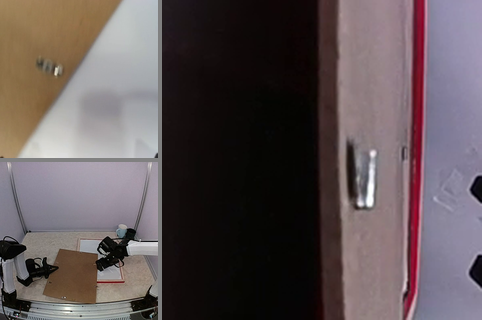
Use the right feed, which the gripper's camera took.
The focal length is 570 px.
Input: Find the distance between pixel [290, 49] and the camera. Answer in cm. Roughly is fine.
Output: 17 centimetres
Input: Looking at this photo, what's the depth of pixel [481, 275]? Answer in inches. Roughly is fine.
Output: 14 inches
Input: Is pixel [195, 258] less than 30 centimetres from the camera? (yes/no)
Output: yes
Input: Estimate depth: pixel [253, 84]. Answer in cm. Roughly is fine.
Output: 14 centimetres
